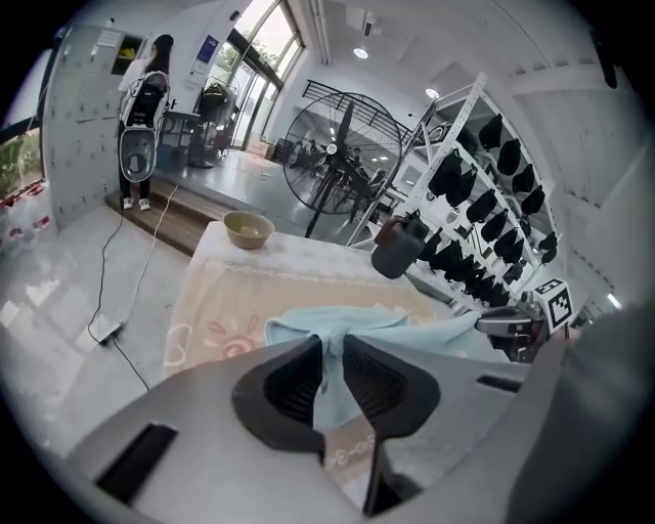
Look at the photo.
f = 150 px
Distance of the point at 387,149 from the lens, in centimetres?
about 76.3 centimetres
What's the camera depth reading for the point at 344,316, in centimetres?
about 29.4 centimetres
What's the camera's distance to the point at 435,194, in centimetres?
about 76.4 centimetres
Please report the distance between the lens and the point at 296,158. I need it in centimetres.
about 94.6 centimetres
Is the point at 439,149 nearer than 49 centimetres to the camera or not?
no
Camera-wise, the point at 410,286 or the point at 241,181, which is closer?
the point at 410,286
Kindly provide the distance between the point at 439,149 and the point at 410,286. I need it in centimetres.
about 76.5 centimetres
